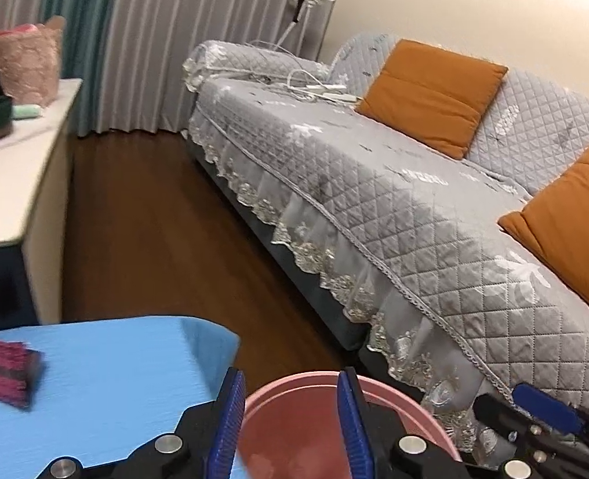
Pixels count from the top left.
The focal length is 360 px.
Find the depth of the spot at [511, 33]. -> about 102.2cm
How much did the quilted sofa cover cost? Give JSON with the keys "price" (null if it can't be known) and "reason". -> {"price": null, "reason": "The photo doesn't show what the sofa cover cost, so I can't tell."}
How far away does the blue counter at pixel [108, 374] sit from the point where this was shot? -> about 25.0cm
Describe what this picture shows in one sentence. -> A room with a long sofa under a grey quilted, lace-trimmed cover with orange cushions, a dark brown floor, grey curtains, and a blue surface and a round pink object in the foreground behind dark gripper fingers.
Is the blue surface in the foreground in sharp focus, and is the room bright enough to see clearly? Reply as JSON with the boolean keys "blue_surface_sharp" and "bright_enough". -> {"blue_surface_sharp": false, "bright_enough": true}
Find the depth of the spot at [319, 460]. -> about 40.8cm
So how far away from us is the spot at [254, 2] in this picture? -> about 179.9cm
